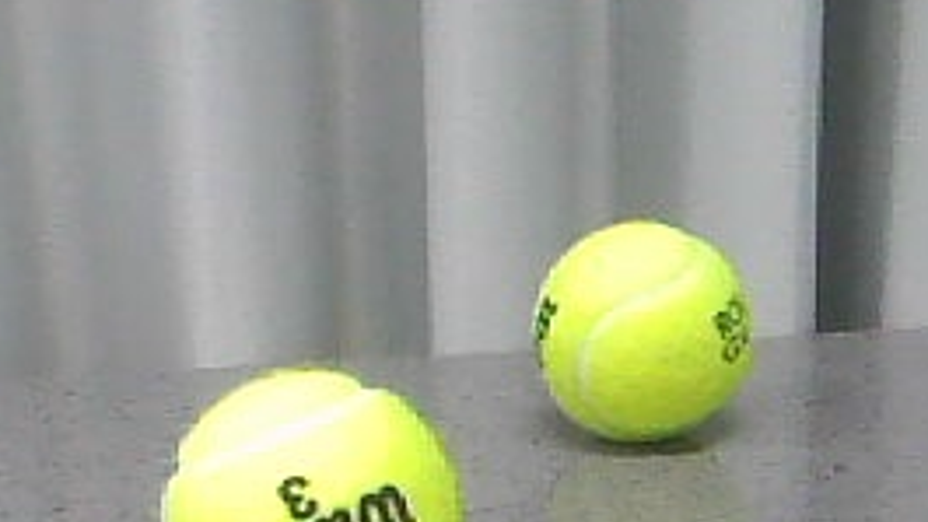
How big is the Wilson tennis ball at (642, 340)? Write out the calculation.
True span ~ 6.7 cm
Opposite edges: (642, 222), (642, 439)
Span in pixels = 439 - 222 = 217 px
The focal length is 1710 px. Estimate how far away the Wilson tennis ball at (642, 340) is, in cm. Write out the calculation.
Depth = focal length * true span / span in pixels = 1710 * 6.7 / 217 = 52.8 cm
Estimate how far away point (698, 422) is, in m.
0.53
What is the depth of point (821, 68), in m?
0.64
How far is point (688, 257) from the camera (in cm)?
51.9
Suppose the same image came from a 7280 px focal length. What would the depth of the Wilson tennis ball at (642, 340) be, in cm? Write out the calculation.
Depth = focal length * true span / span in pixels = 7280 * 6.7 / 217 = 224.8 cm
